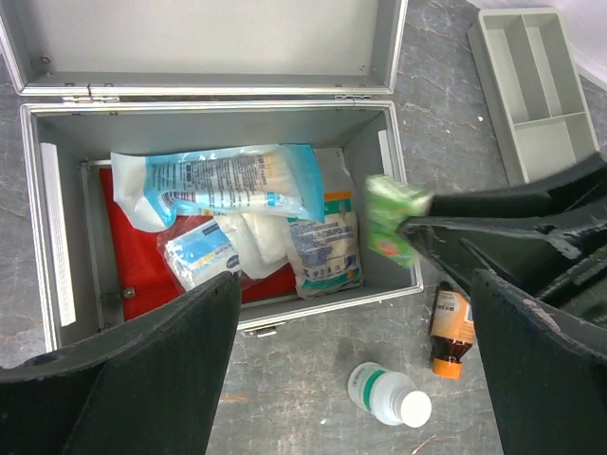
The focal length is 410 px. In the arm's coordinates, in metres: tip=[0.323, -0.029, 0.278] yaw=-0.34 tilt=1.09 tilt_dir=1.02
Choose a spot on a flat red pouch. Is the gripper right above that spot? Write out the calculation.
Flat red pouch: pixel (139, 270)
Spot straight below the gripper: (257, 290)
Error right in the image: about -0.098 m
Error up in the image: about 0.016 m
Image right, in the arm's axes = (cos(yaw), sin(yaw)) = (cos(-0.34), sin(-0.34)) = (0.943, -0.333)
Image up, in the arm's axes = (-sin(yaw), cos(yaw)) = (0.333, 0.943)
Move = error right * image right + error up * image up = -0.098 * (0.943, -0.333) + 0.016 * (0.333, 0.943) = (-0.087, 0.048) m
Goal = tip + move = (0.323, -0.029) + (-0.087, 0.048) = (0.236, 0.019) m
Distance to move = sqrt((-0.087)^2 + 0.048^2) = 0.099 m
Lined up (within 0.02 m)? 0.099 >= 0.02, so no
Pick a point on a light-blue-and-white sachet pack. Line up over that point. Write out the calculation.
Light-blue-and-white sachet pack: pixel (221, 180)
Spot straight below the gripper: (257, 290)
Error right in the image: about -0.038 m
Error up in the image: about 0.093 m
Image right, in the arm's axes = (cos(yaw), sin(yaw)) = (cos(-0.34), sin(-0.34)) = (0.943, -0.333)
Image up, in the arm's axes = (-sin(yaw), cos(yaw)) = (0.333, 0.943)
Move = error right * image right + error up * image up = -0.038 * (0.943, -0.333) + 0.093 * (0.333, 0.943) = (-0.005, 0.100) m
Goal = tip + move = (0.323, -0.029) + (-0.005, 0.100) = (0.318, 0.071) m
Distance to move = sqrt((-0.005)^2 + 0.100^2) = 0.100 m
Lined up before the move (within 0.02 m)? 0.100 >= 0.02, so no
